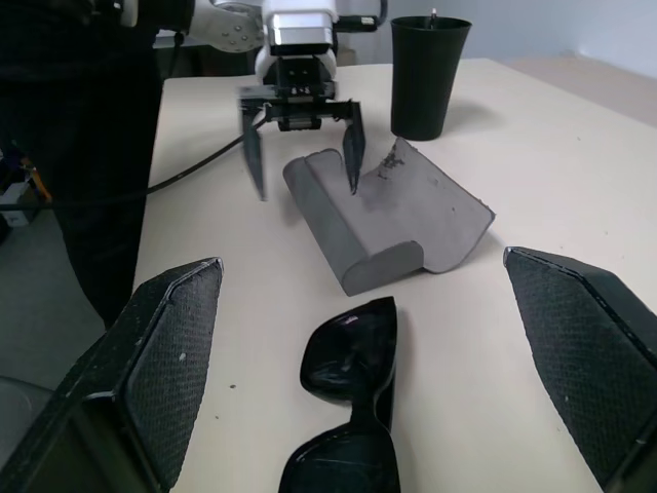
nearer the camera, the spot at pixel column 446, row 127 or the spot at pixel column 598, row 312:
spot at pixel column 598, row 312
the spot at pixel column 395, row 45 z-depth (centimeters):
40.3
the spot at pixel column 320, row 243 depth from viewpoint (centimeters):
29.9
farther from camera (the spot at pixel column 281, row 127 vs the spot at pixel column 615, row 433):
spot at pixel column 281, row 127
